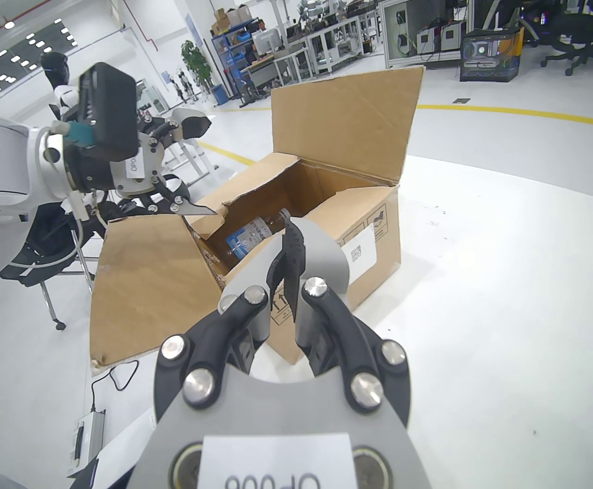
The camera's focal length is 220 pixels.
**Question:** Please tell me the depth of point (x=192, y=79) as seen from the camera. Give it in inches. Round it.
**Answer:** 242 inches

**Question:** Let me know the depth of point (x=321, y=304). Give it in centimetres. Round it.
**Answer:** 8 centimetres

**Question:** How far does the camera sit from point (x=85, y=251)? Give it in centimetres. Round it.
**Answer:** 239 centimetres

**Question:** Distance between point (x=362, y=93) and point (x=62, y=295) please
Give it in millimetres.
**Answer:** 2814 millimetres

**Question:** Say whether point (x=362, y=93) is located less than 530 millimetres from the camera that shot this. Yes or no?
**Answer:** Yes

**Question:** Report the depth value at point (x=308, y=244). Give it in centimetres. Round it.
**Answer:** 10 centimetres

